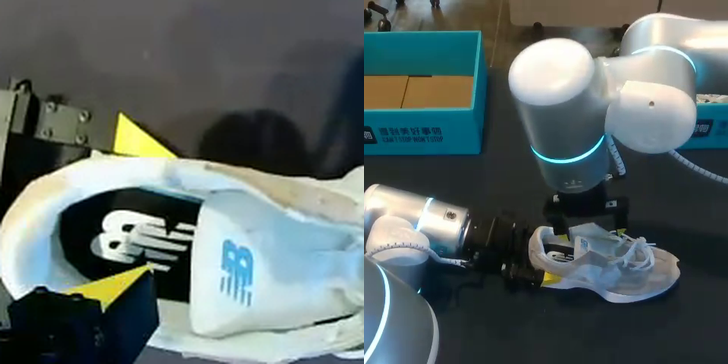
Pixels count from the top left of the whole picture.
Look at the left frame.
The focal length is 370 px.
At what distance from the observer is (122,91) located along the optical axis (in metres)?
0.236

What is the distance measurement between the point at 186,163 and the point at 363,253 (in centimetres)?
8.7

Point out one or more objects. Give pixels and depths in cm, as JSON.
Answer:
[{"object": "shoe", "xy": [285, 255], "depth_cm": 14.9}]

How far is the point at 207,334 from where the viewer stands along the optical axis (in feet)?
0.482

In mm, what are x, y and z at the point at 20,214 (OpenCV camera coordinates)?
(-62, 13, 131)

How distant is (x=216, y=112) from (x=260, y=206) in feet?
0.334

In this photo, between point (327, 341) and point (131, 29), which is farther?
point (131, 29)

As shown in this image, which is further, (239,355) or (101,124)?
(101,124)

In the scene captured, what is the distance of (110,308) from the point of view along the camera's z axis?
87 millimetres

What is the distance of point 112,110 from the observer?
23.8cm

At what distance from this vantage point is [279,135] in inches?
9.01

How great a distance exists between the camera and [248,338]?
146mm

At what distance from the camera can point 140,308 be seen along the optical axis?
10.3cm

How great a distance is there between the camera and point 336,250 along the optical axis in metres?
0.151

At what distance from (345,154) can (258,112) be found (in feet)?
0.210

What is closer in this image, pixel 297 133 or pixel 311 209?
pixel 311 209

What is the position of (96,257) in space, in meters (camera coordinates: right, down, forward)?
(-0.049, 0.041, 0.200)
